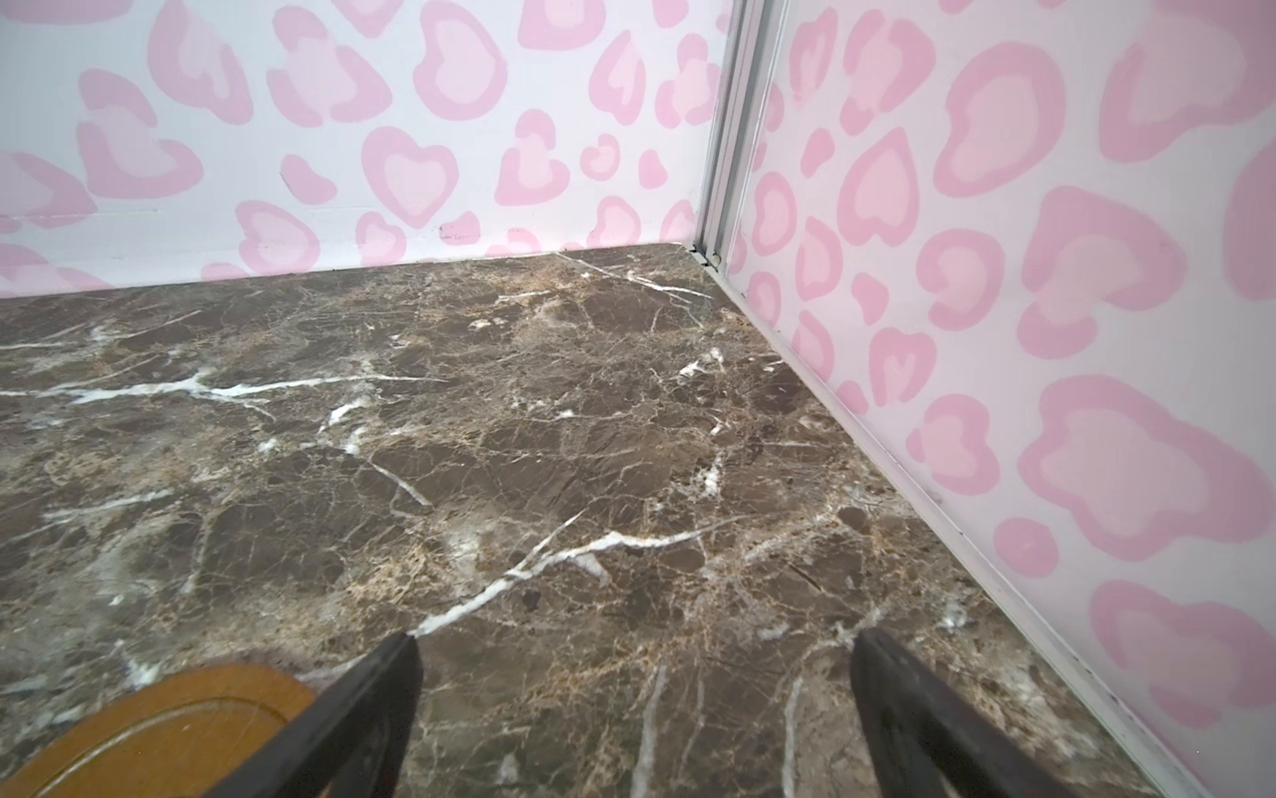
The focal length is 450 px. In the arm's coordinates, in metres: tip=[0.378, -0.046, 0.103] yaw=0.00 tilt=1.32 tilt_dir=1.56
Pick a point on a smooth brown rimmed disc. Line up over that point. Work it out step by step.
Smooth brown rimmed disc: pixel (175, 735)
Spot straight below the gripper: (614, 771)
Gap right in the image: about -0.144 m
Gap up in the image: about 0.005 m
Image right, in the arm's axes = (cos(yaw), sin(yaw)) = (cos(0.00), sin(0.00)) = (1.000, 0.000)
Image up, in the arm's axes = (-sin(yaw), cos(yaw)) = (0.000, 1.000)
Move = gap right * image right + gap up * image up = -0.144 * (1.000, 0.000) + 0.005 * (0.000, 1.000) = (-0.144, 0.005) m
Goal = tip + move = (0.378, -0.046) + (-0.144, 0.005) = (0.234, -0.041) m
Length of the move = sqrt((-0.144)^2 + 0.005^2) = 0.144 m
Lined up already (within 0.02 m)? 0.144 >= 0.02, so no
